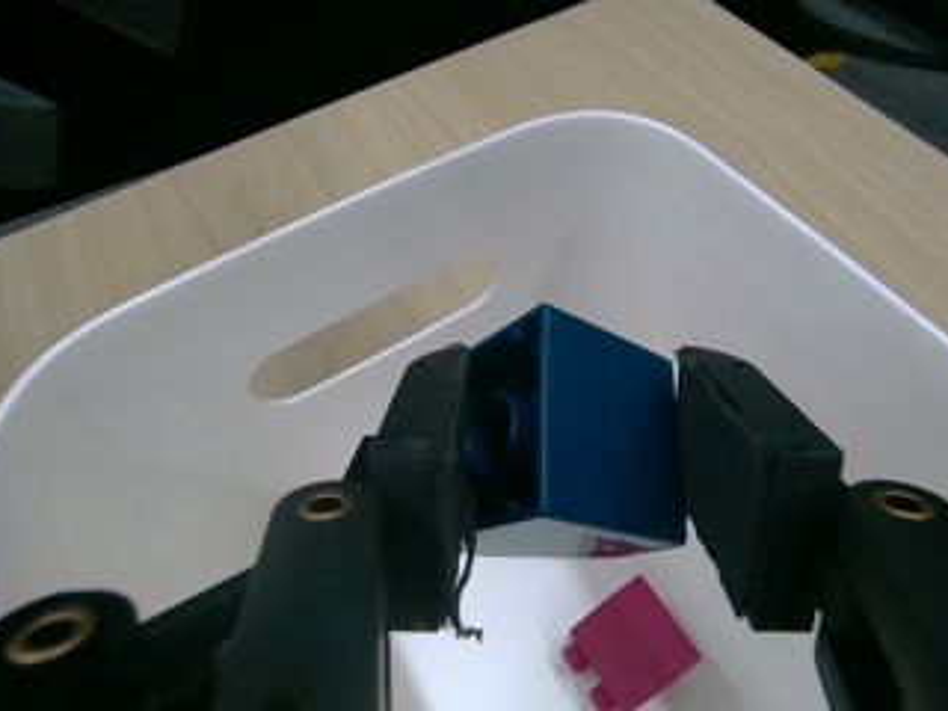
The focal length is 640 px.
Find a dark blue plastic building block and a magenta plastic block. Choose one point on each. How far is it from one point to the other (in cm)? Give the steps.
Dark blue plastic building block: pixel (588, 431), depth ≈ 8.9 cm
Magenta plastic block: pixel (632, 650), depth ≈ 21.5 cm
Gap across the image ≈ 9.3 cm
Depth gap = 21.5 - 8.9 = 12.6 cm
Total distance = sqrt(gap across the image^2 + depth gap^2) = sqrt(9.3^2 + 12.6^2) = 15.7 cm
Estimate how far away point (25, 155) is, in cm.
13.9
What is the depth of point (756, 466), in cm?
7.4
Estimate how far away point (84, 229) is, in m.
0.370
